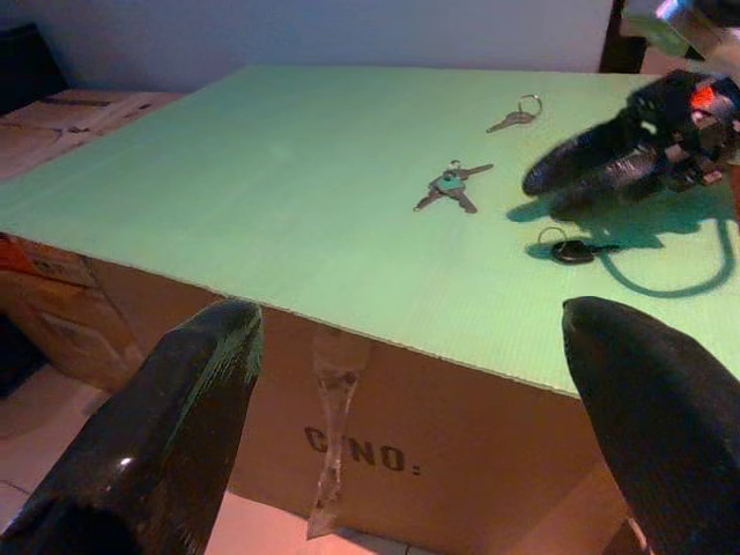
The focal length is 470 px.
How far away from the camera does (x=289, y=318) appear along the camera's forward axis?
0.916ft

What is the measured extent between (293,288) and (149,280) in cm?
11.2

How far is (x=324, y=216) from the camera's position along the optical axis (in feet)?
1.139

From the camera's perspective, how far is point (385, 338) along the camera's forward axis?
25.2cm

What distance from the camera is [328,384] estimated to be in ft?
1.118

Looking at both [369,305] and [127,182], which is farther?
[127,182]

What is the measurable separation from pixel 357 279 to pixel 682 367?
22.9 cm

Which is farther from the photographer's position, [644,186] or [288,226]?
[288,226]

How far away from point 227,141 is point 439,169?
9.01 inches

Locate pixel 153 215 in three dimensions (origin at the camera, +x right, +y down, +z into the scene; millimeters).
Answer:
(-176, -50, 369)

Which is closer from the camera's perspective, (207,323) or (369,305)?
(207,323)

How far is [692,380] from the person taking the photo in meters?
0.066

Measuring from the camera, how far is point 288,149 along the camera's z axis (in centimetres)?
44.4

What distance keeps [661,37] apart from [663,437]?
24.7 centimetres

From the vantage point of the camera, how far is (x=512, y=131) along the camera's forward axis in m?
0.432

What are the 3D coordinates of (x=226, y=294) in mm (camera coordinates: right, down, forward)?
(-92, 10, 289)

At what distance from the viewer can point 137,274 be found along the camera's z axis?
0.324m
